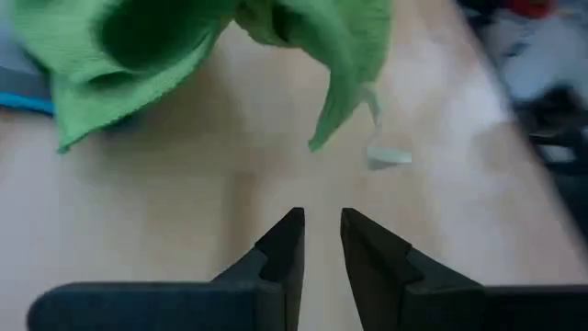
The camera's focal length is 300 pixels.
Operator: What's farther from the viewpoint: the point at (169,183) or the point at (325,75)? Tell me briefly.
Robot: Looks like the point at (325,75).
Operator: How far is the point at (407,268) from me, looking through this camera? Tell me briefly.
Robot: 63mm, roughly.
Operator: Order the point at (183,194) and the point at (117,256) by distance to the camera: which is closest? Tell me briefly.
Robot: The point at (117,256) is nearer the lens.
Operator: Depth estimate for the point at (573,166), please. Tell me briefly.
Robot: Its depth is about 285mm.
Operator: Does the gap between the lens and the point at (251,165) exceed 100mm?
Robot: Yes.
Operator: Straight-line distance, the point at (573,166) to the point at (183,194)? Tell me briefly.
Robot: Around 353mm.
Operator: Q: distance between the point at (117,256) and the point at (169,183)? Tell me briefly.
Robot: It comes to 43mm.
